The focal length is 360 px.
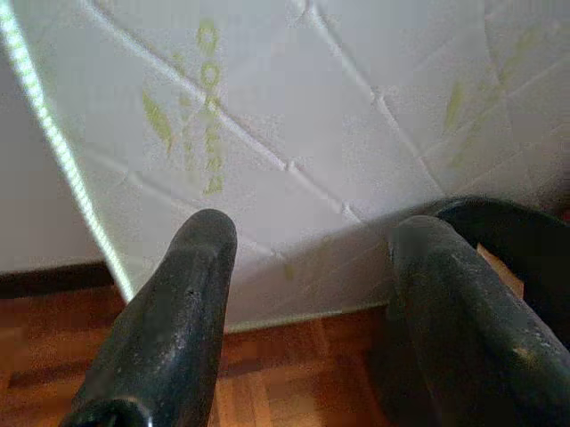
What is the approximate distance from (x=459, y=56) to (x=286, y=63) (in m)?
0.15

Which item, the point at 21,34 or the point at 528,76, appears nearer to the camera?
the point at 21,34

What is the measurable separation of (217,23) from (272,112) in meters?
0.08

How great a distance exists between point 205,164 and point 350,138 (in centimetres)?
13.8

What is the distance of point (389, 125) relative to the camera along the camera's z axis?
13.67 inches

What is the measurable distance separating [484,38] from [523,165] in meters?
0.22

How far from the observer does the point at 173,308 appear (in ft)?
0.20

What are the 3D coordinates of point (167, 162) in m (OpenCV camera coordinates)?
(-0.105, -0.045, 0.316)

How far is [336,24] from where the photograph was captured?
26.0 centimetres

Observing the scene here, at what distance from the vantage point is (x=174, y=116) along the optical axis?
0.28 meters

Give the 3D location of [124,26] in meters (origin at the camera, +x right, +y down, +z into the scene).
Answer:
(-0.104, -0.119, 0.229)

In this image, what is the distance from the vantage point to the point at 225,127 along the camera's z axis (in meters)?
0.30

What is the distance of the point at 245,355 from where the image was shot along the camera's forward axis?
2.014ft

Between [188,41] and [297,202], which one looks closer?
[188,41]

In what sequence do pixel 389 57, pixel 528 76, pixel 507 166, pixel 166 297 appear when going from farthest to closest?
pixel 507 166
pixel 528 76
pixel 389 57
pixel 166 297

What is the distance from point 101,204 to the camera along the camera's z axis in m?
0.33

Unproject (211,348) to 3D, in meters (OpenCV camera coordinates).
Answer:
(-0.015, 0.026, 0.070)

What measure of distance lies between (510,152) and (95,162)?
44.3cm

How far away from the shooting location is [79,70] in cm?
24.3

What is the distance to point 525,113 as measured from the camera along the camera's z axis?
0.38 meters

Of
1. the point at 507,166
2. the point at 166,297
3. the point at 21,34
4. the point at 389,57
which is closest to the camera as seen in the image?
the point at 166,297

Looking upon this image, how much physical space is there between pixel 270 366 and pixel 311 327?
0.319ft

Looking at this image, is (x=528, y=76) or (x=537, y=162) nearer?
(x=528, y=76)
